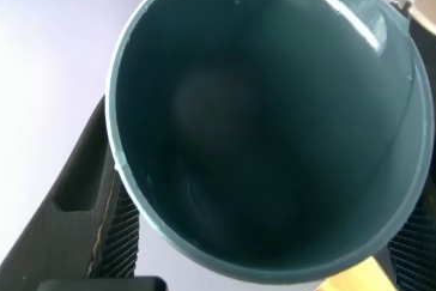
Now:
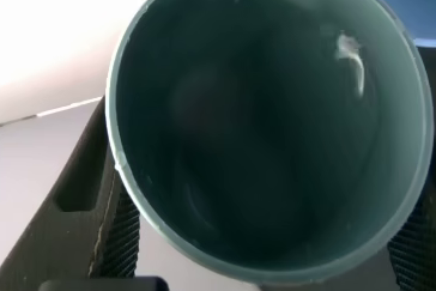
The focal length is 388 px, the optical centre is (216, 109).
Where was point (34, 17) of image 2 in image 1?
out of view
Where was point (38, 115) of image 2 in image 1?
out of view
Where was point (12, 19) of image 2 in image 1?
out of view
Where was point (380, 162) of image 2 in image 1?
on the gripper
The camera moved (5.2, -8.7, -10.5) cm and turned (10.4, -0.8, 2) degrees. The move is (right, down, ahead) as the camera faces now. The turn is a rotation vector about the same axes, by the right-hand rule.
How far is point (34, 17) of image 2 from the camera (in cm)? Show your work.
Match in image 1: out of view, so can't triangulate
Estimated depth ≈ 40.7 cm
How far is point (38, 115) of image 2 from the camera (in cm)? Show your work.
Match in image 1: out of view, so can't triangulate
Estimated depth ≈ 53.0 cm
